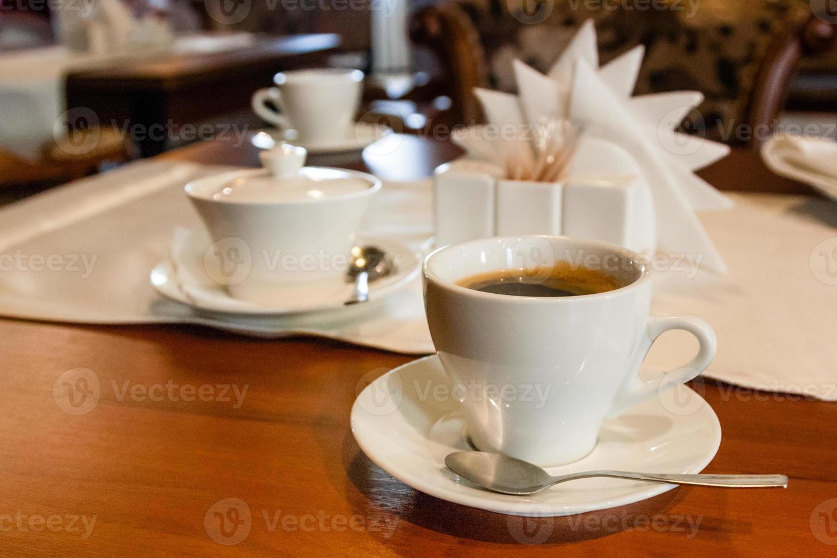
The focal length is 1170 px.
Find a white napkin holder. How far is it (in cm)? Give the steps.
Location: (549, 206)
Endpoints: (434, 202), (651, 199)
Apparent span = sqrt((651 - 434)^2 + (202 - 199)^2) = 217 px
Physical span: about 11.9 cm
Distance from the camera = focal length * physical span / apparent span = 1170 * 11.9 / 217 = 64.2 cm
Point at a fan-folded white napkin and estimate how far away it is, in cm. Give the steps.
Location: (620, 128)
Endpoints: (515, 62), (723, 208)
Apparent span = sqrt((723 - 515)^2 + (208 - 62)^2) = 254 px
Physical span: about 14.7 cm
Distance from the camera = focal length * physical span / apparent span = 1170 * 14.7 / 254 = 67.7 cm
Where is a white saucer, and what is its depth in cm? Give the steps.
Location: (437, 431)
Endpoints: (352, 431), (710, 458)
Apparent span = sqrt((710 - 352)^2 + (458 - 431)^2) = 359 px
Physical span: about 14.3 cm
Distance from the camera = focal length * physical span / apparent span = 1170 * 14.3 / 359 = 46.6 cm
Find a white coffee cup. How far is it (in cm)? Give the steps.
Location: (546, 345)
Endpoints: (429, 319), (700, 372)
Apparent span = sqrt((700 - 429)^2 + (372 - 319)^2) = 276 px
Physical span: about 10.8 cm
Distance from the camera = focal length * physical span / apparent span = 1170 * 10.8 / 276 = 45.8 cm
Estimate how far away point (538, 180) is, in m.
0.637
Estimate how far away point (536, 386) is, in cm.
45.1
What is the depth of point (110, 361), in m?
0.563
